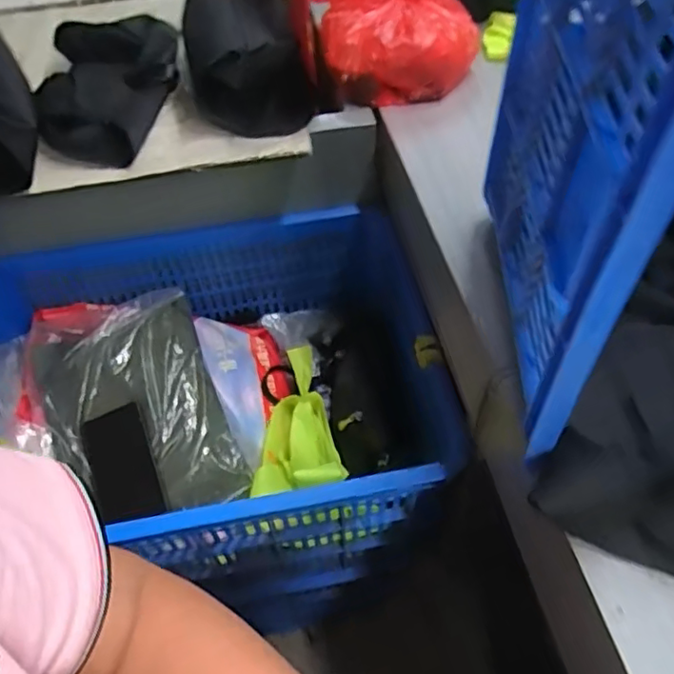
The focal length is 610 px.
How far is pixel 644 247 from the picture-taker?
0.901 feet

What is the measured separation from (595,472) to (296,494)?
0.31 m

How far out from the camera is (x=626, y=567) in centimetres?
44.3

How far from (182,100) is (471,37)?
1.250 feet

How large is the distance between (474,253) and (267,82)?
0.33 meters

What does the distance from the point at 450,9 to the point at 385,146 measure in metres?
0.20

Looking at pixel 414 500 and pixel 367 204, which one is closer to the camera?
pixel 414 500

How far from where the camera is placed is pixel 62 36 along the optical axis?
2.420ft

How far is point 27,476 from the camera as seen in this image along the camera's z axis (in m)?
0.30

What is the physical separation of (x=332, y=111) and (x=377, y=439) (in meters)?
0.43

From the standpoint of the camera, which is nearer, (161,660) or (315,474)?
(161,660)

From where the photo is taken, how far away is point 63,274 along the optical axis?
2.709 ft

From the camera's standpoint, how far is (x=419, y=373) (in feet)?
2.55

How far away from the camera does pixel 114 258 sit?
0.84 m

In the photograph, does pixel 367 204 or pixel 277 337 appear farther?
pixel 277 337

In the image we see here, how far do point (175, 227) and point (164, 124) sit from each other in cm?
14.4

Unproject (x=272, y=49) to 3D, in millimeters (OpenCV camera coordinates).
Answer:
(-73, -324, 661)

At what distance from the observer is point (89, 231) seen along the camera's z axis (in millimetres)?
787

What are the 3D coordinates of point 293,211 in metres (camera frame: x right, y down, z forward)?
(-0.061, -0.177, 0.844)

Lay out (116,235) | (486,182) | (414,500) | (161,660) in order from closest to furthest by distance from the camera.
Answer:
(161,660)
(486,182)
(414,500)
(116,235)

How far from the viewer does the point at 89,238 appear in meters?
0.80

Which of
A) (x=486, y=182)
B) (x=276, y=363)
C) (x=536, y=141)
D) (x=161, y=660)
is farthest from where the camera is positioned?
(x=276, y=363)

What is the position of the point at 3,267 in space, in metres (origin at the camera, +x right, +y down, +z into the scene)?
(-0.438, -0.091, 0.789)
